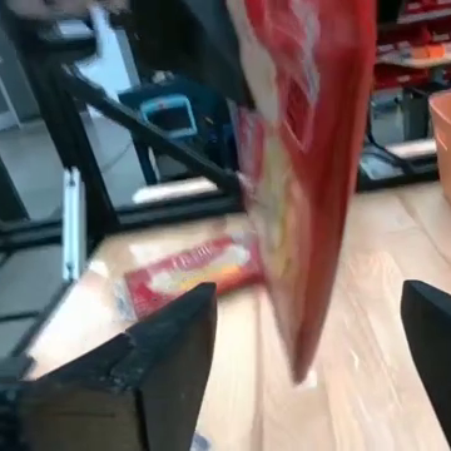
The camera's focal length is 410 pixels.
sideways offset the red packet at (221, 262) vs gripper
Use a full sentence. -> The off-center distance of the red packet at (221, 262) from the gripper centerline is 6.3 cm to the left.
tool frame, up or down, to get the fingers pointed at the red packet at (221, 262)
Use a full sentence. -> For pointing at the red packet at (221, 262), the required vertical shift in the end effector's frame is down.
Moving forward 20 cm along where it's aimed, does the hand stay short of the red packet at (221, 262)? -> Yes.
